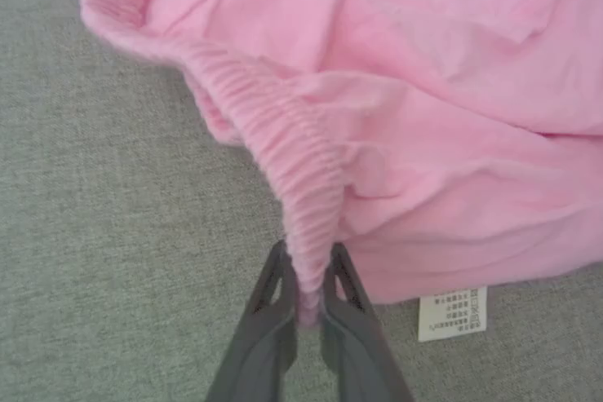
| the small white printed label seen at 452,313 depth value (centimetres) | 14.2 |
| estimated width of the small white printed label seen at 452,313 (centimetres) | 1.5 |
